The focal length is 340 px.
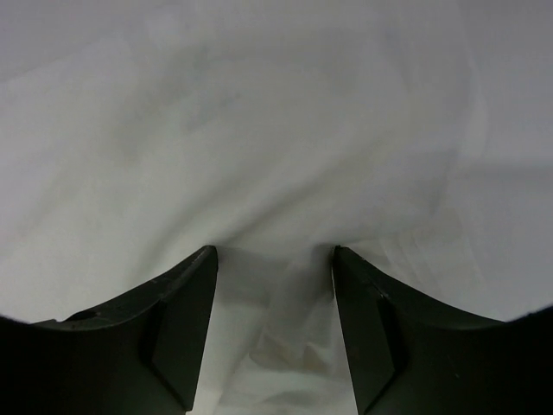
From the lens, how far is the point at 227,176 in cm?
15.2

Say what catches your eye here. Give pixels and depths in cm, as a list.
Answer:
- cloth (276, 130): 15.0 cm

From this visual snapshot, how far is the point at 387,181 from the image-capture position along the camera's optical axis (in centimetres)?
15.1

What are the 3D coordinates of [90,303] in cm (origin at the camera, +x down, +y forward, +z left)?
(4.5, 15.8, 8.6)

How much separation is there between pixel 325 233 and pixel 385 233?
0.027m

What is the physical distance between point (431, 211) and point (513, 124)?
0.170 ft

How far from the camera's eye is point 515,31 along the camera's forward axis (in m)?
0.143

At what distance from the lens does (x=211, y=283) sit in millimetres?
138

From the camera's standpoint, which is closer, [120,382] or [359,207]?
[120,382]

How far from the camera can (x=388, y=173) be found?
15.1 cm

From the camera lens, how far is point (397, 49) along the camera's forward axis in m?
0.144

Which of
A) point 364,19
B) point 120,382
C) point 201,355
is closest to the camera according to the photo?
point 120,382

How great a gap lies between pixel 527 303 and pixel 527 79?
100 millimetres

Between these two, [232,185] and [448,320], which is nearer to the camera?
[448,320]

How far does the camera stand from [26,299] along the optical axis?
0.159 metres

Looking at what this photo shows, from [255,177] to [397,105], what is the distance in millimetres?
70

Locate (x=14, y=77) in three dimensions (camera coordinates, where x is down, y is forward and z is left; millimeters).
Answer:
(-56, 147, 113)

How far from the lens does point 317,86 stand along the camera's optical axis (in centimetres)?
14.8
